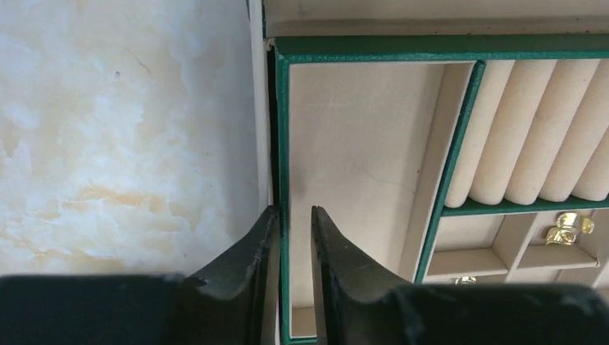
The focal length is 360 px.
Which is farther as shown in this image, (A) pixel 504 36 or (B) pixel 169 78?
(B) pixel 169 78

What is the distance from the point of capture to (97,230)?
0.219 meters

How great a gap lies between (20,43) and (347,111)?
0.565 feet

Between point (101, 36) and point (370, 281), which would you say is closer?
point (370, 281)

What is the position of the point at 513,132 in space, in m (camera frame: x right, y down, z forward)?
(0.080, -0.015, 0.137)

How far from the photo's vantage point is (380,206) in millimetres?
164

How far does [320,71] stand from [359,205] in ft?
0.212

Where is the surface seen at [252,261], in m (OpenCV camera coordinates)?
(-0.013, 0.022, 0.087)

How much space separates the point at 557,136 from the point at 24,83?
0.834ft

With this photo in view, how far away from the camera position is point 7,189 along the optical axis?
204 millimetres

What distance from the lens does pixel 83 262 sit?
0.226 m

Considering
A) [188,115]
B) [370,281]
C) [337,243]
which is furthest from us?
[188,115]

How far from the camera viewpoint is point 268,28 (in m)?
0.122

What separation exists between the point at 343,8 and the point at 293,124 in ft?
0.148

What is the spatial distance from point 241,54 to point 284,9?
0.240ft

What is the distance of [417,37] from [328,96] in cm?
3.8

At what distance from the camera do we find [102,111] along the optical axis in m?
0.192

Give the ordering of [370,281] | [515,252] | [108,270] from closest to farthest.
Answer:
[370,281], [515,252], [108,270]

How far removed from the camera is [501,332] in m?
0.031

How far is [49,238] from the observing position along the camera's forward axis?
21.8 centimetres

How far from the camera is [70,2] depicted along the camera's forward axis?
0.559 ft

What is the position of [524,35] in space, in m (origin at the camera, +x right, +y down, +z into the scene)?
(0.081, -0.050, 0.130)

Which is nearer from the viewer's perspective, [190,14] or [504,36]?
[504,36]
